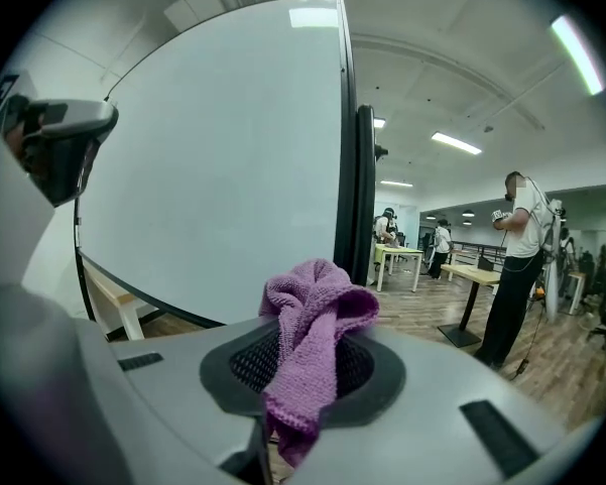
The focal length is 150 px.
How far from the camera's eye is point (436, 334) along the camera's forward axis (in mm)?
1203

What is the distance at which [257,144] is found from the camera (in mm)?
184

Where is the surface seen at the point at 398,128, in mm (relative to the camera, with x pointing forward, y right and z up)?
(2805, 2304, 2772)

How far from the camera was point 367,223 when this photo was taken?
0.577 ft

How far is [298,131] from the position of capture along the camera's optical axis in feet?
0.576

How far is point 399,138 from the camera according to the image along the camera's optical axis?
3181mm

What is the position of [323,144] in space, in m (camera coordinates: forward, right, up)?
(0.173, 0.025, 0.124)

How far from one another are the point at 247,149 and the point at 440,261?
4417mm

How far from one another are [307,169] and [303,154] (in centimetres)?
2.1

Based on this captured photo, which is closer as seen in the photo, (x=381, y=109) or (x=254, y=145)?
(x=254, y=145)

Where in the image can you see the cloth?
(316, 295)

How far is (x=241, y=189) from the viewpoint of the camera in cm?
19.4

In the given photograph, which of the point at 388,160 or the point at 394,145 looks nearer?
the point at 394,145

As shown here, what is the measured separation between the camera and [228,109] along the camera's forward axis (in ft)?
0.601

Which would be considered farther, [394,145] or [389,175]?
[389,175]

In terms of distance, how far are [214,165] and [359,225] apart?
0.223 metres

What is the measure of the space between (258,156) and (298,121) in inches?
2.87

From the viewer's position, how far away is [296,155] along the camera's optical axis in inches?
7.07
